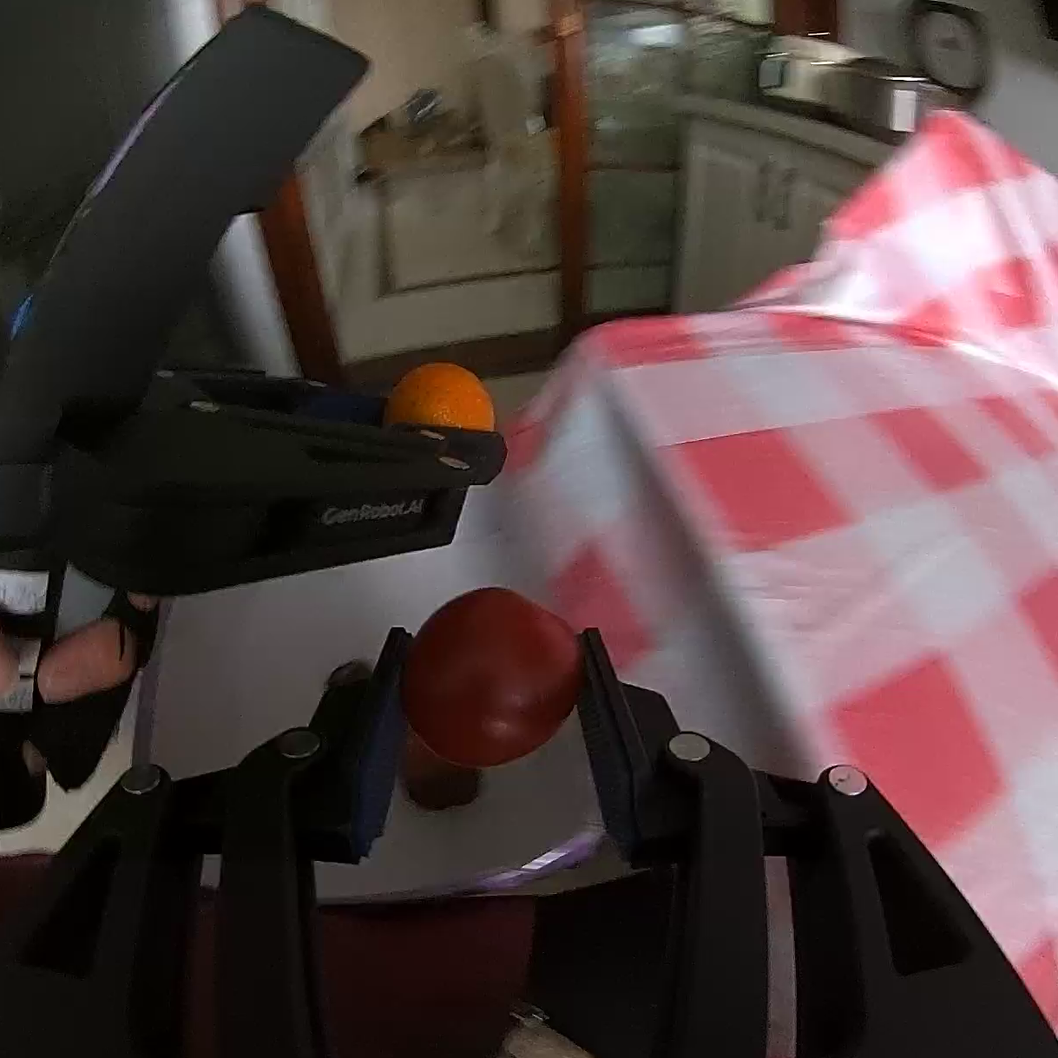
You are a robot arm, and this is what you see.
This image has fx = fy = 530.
Input: Is there more horizontal room between the red-and-white checked cloth @ (844, 511) and the left edge of the photo than between it and the right edge?
Output: yes
Input: If you faced the camera, which of your ears, right or left, would be nearer to the red-and-white checked cloth @ (844, 511)?
Output: left
